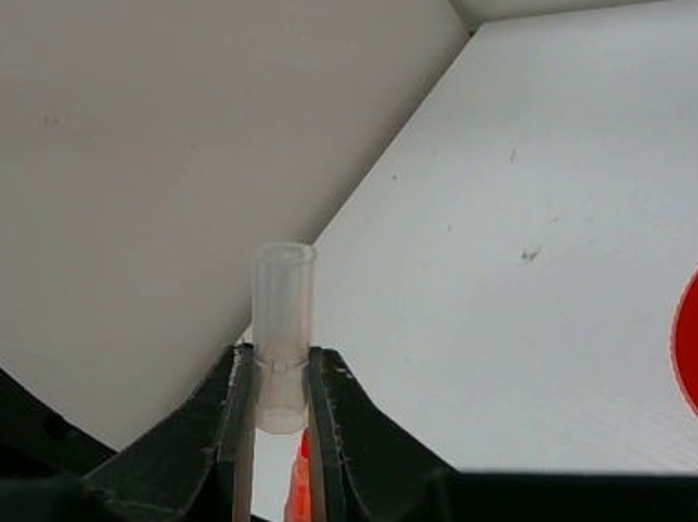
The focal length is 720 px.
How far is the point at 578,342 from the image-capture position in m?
0.499

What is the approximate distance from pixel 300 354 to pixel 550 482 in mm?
116

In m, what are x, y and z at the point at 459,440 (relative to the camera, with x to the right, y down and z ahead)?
(0.076, 0.125, 0.507)

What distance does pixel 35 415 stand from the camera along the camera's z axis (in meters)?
0.192

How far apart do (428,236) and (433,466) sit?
1.961ft

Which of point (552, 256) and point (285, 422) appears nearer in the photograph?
point (285, 422)

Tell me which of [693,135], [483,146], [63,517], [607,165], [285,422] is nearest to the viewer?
[63,517]

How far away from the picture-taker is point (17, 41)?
61.0cm

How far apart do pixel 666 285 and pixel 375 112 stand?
0.439 metres

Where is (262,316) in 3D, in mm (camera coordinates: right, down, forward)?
(-18, 11, 143)

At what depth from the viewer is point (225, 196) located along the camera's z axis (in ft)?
2.476

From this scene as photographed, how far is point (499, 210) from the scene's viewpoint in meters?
0.638

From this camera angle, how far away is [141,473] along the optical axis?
0.080 m

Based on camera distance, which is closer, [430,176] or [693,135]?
[693,135]

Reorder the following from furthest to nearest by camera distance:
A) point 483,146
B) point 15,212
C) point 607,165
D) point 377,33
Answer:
point 377,33
point 483,146
point 15,212
point 607,165

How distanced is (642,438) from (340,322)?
1.016 feet

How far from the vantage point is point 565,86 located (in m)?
0.692

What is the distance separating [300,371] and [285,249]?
1.08 inches

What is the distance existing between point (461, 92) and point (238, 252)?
30.2 cm

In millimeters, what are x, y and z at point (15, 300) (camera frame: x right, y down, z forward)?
(-315, 37, 652)

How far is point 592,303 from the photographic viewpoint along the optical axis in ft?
1.679

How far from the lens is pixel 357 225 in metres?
0.770

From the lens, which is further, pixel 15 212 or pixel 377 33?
pixel 377 33
